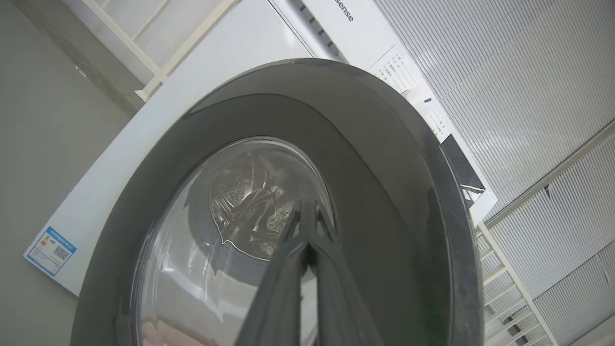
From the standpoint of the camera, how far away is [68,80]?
3.029ft

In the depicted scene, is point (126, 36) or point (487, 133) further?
point (487, 133)

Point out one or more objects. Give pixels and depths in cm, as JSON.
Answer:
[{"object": "blue label", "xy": [50, 249], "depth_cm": 46.4}]

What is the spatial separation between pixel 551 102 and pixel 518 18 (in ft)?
1.870

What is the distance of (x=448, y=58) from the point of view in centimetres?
135.2

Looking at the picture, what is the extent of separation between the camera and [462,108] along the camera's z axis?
4.698 feet

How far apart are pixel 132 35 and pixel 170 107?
120.6 cm

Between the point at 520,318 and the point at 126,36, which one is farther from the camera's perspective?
the point at 520,318

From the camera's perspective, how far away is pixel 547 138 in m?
1.479

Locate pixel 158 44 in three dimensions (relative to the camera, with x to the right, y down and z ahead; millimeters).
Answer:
(-777, -734, 1167)

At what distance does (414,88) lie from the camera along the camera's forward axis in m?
0.412

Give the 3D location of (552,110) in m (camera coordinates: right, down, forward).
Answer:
(1.564, -0.488, 1.427)

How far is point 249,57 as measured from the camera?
15.11 inches

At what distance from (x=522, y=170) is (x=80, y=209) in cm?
219.0

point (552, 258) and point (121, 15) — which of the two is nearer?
point (121, 15)

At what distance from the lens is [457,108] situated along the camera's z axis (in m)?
1.434

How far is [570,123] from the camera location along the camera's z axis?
4.758 ft

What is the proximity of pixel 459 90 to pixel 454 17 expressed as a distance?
0.408m
